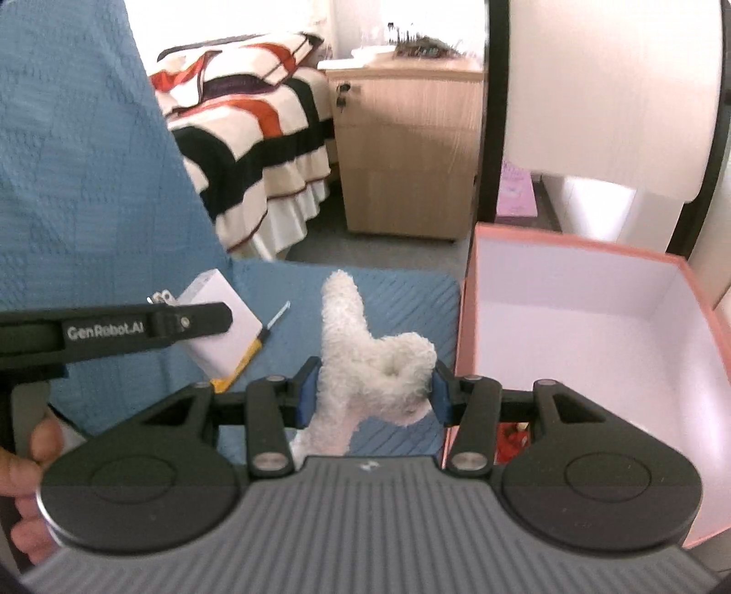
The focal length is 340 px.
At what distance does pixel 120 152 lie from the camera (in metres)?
0.302

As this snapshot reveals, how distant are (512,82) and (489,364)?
0.311 m

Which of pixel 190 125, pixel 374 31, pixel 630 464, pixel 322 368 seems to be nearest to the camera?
pixel 630 464

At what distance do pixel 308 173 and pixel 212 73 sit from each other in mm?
431

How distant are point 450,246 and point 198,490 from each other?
1.142m

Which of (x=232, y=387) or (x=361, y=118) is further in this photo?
(x=361, y=118)

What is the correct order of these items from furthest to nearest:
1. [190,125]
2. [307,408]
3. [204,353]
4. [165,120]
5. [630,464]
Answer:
[190,125]
[165,120]
[204,353]
[307,408]
[630,464]

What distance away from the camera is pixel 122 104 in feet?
0.935

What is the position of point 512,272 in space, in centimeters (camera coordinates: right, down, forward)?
(16.8, -1.2, 39.8)

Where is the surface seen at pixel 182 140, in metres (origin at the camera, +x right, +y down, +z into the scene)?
(-0.366, -0.266, 0.520)

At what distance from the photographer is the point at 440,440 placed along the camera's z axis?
0.996ft

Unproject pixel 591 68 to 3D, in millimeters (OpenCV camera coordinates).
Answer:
(222, -222, 247)

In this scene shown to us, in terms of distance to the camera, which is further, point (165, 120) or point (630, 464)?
point (165, 120)

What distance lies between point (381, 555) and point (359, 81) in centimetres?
94.4

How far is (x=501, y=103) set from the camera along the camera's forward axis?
292mm

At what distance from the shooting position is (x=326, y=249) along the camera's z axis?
115.6cm

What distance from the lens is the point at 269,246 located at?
30.75 inches

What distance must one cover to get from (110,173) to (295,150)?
575 mm

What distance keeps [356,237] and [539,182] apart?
0.837 m

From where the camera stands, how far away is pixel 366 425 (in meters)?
0.327

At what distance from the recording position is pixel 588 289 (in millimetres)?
389

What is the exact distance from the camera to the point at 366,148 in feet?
3.070

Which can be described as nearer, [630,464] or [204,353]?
[630,464]
